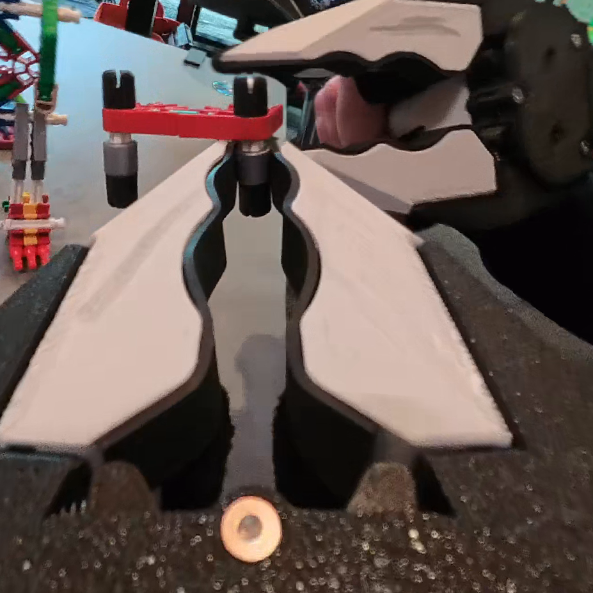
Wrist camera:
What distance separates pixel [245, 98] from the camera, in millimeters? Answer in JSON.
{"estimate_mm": 121}
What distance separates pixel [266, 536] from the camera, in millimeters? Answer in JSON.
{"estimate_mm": 57}
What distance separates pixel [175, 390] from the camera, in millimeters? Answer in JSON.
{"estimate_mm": 71}
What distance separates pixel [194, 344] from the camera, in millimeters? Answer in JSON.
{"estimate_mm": 77}
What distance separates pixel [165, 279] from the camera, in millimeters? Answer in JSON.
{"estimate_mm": 87}
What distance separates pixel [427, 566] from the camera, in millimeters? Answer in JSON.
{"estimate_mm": 55}
